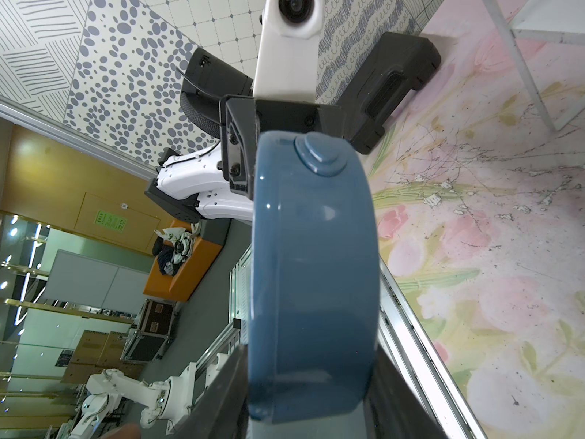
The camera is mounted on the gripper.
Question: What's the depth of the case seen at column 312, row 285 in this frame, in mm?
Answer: 71 mm

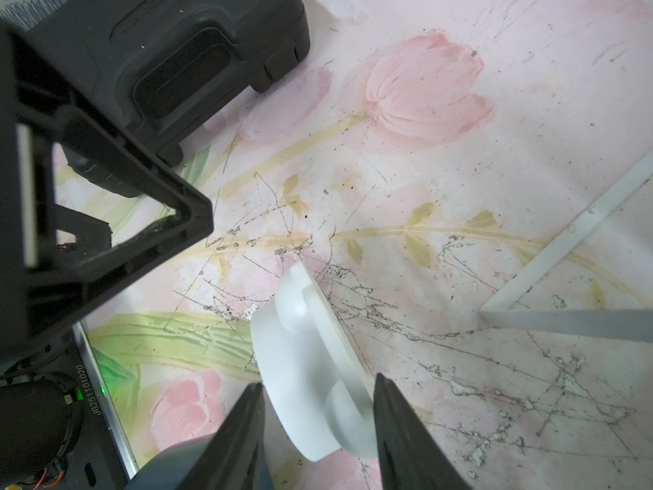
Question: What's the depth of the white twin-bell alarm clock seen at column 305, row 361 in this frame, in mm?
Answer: 122 mm

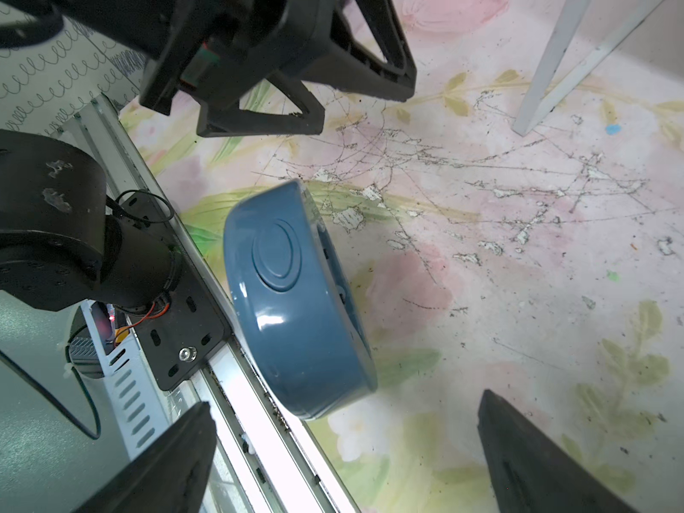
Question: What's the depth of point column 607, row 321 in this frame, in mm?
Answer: 189 mm

